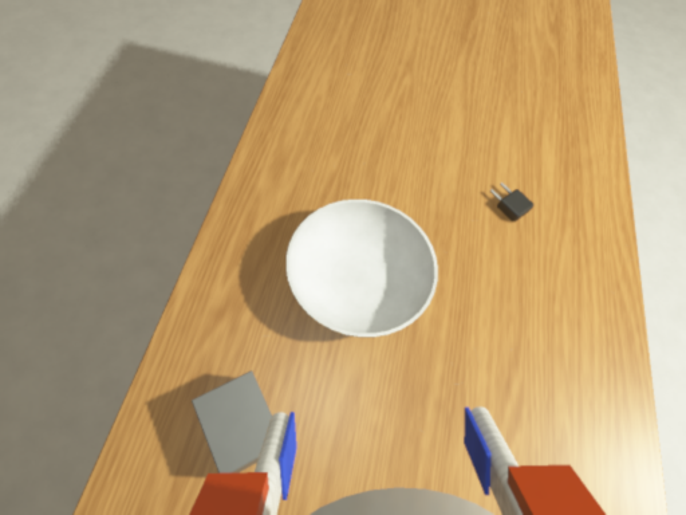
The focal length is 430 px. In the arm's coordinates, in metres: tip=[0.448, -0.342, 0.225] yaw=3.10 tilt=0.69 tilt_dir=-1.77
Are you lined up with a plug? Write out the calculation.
Plug: at (513, 204)
Where the gripper would land if lowered straight down: (332, 458)
Offset right in the image ≈ 0.225 m
Offset up in the image ≈ 0.278 m
Image right, in the arm's axes = (cos(yaw), sin(yaw)) = (cos(3.10), sin(3.10)) = (-0.999, 0.042)
Image up, in the arm's axes = (-sin(yaw), cos(yaw)) = (-0.042, -0.999)
Move = offset right × image right + offset up × image up = 0.225 × (-0.999, 0.042) + 0.278 × (-0.042, -0.999) = (-0.236, -0.268) m
Target = tip + move = (0.448, -0.342) + (-0.236, -0.268) = (0.212, -0.610) m
Length of the move = √((-0.236)² + (-0.268)²) = 0.357 m
Lined up (within 0.02 m)? 0.357 ≥ 0.02, so no
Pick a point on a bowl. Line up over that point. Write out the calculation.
Bowl: at (362, 268)
Where the gripper would land if lowered straight down: (332, 458)
Offset right in the image ≈ 0.036 m
Offset up in the image ≈ 0.193 m
Image right, in the arm's axes = (cos(yaw), sin(yaw)) = (cos(3.10), sin(3.10)) = (-0.999, 0.042)
Image up, in the arm's axes = (-sin(yaw), cos(yaw)) = (-0.042, -0.999)
Move = offset right × image right + offset up × image up = 0.036 × (-0.999, 0.042) + 0.193 × (-0.042, -0.999) = (-0.044, -0.191) m
Target = tip + move = (0.448, -0.342) + (-0.044, -0.191) = (0.404, -0.533) m
Length of the move = √((-0.044)² + (-0.191)²) = 0.196 m
Already lined up (within 0.02 m)? 0.196 ≥ 0.02, so no
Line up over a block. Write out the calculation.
Block: at (233, 423)
Where the gripper would land if lowered straight down: (332, 458)
Offset right in the image ≈ -0.086 m
Offset up in the image ≈ 0.026 m
Image right, in the arm's axes = (cos(yaw), sin(yaw)) = (cos(3.10), sin(3.10)) = (-0.999, 0.042)
Image up, in the arm's axes = (-sin(yaw), cos(yaw)) = (-0.042, -0.999)
Move = offset right × image right + offset up × image up = -0.086 × (-0.999, 0.042) + 0.026 × (-0.042, -0.999) = (0.085, -0.030) m
Target = tip + move = (0.448, -0.342) + (0.085, -0.030) = (0.533, -0.372) m
Length of the move = √(0.085² + (-0.030)²) = 0.090 m
Already lined up (within 0.02 m)? 0.090 ≥ 0.02, so no
